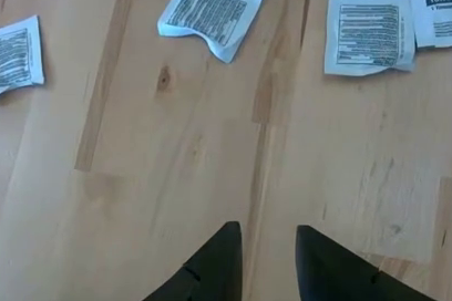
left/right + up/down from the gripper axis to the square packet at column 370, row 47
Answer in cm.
Right: 6.7 centimeters and up: 5.6 centimeters

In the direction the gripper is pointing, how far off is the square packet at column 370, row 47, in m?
0.128 meters

